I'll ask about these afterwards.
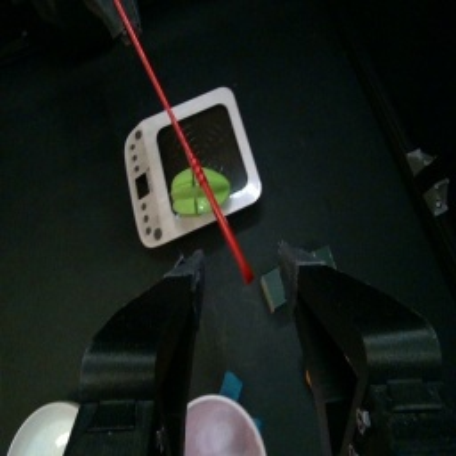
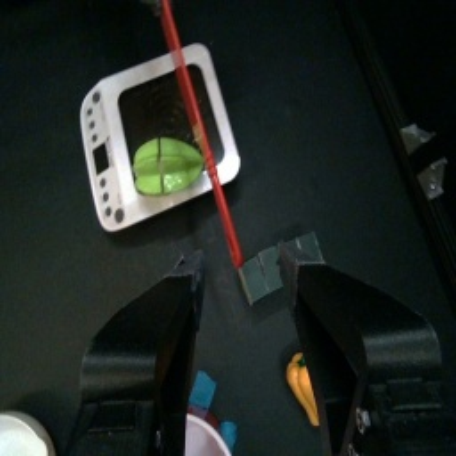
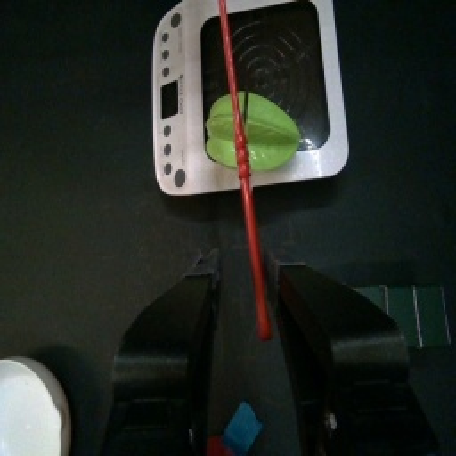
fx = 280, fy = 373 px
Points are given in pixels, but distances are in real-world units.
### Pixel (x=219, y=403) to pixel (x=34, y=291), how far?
Roughly 20.8 cm.

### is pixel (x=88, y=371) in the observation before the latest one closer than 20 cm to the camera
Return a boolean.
true

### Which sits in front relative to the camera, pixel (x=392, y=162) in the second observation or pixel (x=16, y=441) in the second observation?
It looks like pixel (x=16, y=441) in the second observation is nearer.

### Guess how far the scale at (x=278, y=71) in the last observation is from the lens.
Its depth is about 25.1 cm.

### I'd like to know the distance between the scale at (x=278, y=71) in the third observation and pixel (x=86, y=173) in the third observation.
Looks like 21.1 cm.

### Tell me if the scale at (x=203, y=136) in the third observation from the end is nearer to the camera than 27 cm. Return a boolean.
false

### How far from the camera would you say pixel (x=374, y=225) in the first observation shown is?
I'd say 38.8 cm.

